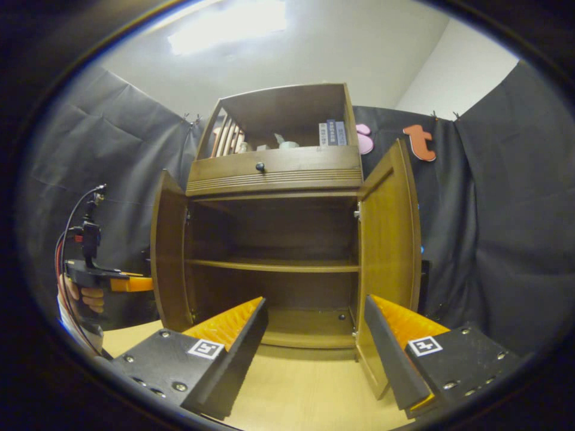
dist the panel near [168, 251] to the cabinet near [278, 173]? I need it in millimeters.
407 millimeters
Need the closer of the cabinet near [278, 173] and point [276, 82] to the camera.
The cabinet near [278, 173]
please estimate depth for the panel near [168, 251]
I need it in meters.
0.466 meters
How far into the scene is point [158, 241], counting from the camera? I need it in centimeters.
42.3 centimeters
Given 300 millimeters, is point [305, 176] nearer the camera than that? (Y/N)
N
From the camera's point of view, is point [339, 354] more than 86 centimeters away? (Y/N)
N
